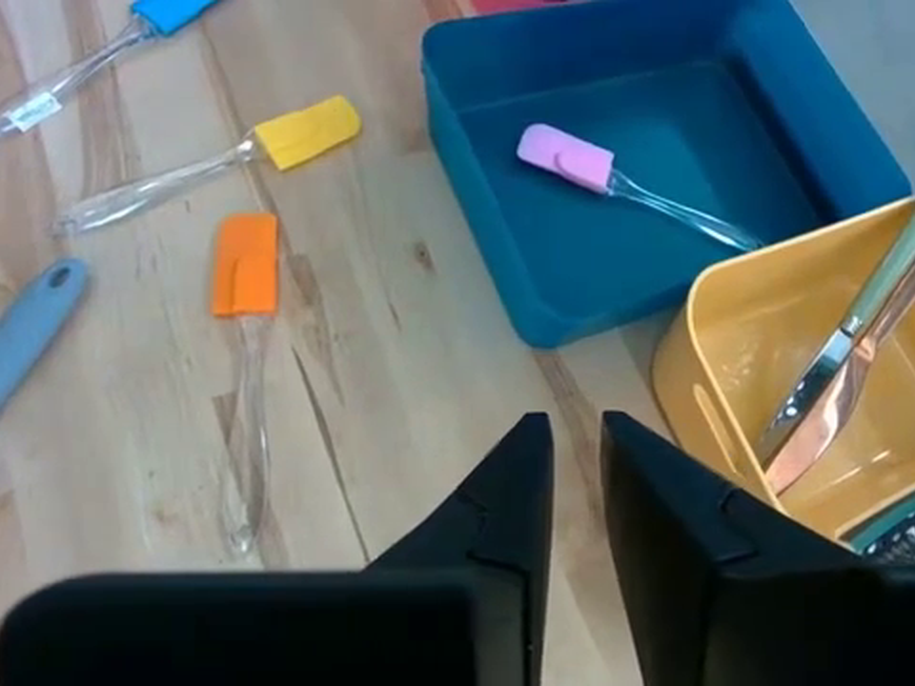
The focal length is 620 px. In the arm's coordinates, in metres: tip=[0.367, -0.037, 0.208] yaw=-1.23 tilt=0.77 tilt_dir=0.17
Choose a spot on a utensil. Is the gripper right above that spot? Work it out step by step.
Utensil: at (6, 355)
Spot straight below the gripper: (478, 543)
Gap right in the picture: about -0.223 m
Gap up in the picture: about 0.077 m
Picture right, in the arm's axes = (cos(yaw), sin(yaw)) = (cos(-1.23), sin(-1.23)) = (0.334, -0.942)
Picture up, in the arm's axes = (-sin(yaw), cos(yaw)) = (0.942, 0.334)
Move = gap right * picture right + gap up * picture up = -0.223 * (0.334, -0.942) + 0.077 * (0.942, 0.334) = (-0.002, 0.236) m
New position = tip + move = (0.367, -0.037) + (-0.002, 0.236) = (0.365, 0.199) m
Length of the move = sqrt((-0.002)^2 + 0.236^2) = 0.236 m
Lined up (within 0.02 m)? 0.236 >= 0.02, so no
